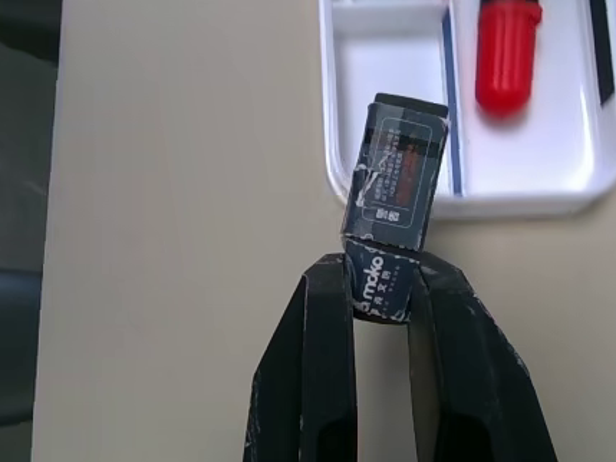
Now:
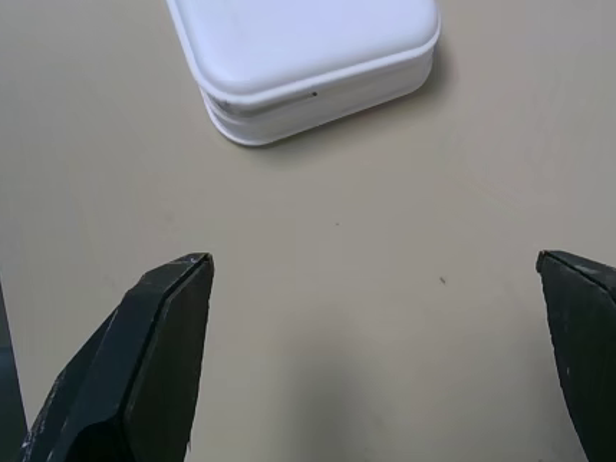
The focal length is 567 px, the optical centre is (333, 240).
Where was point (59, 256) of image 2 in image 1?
[120, 281]
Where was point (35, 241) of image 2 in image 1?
[97, 255]
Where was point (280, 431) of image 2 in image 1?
out of view
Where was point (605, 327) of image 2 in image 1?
on the gripper
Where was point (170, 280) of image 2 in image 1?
on the gripper
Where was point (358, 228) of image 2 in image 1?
hidden
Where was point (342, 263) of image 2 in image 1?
hidden
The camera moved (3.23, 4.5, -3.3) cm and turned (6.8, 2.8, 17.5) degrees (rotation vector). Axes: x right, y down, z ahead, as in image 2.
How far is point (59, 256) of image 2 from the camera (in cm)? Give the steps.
In image 1: (120, 281)
Lens distortion: small
Without the rotation = (120, 281) rotated by (-6.8, -2.8, -17.5) degrees = (117, 420)
Disparity in y = 420 - 256 = 164 px
Pixels from centre = 420 - 240 = 180 px
Depth = (focal length × move down - pixels from centre × move ahead) / disparity = (567 × 4.5 - 180 × (-3.3)) / 164 = (2551.5 - (-594)) / 164 = 3145.5 / 164 = 19.2 cm
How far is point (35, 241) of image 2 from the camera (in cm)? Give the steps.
In image 1: (97, 255)
Lens distortion: small
Without the rotation = (97, 255) rotated by (-6.8, -2.8, -17.5) degrees = (86, 401)
Disparity in y = 401 - 241 = 160 px
Pixels from centre = 401 - 240 = 161 px
Depth = (focal length × move down - pixels from centre × move ahead) / disparity = (567 × 4.5 - 161 × (-3.3)) / 160 = (2551.5 - (-531.3)) / 160 = 3082.8 / 160 = 19.3 cm
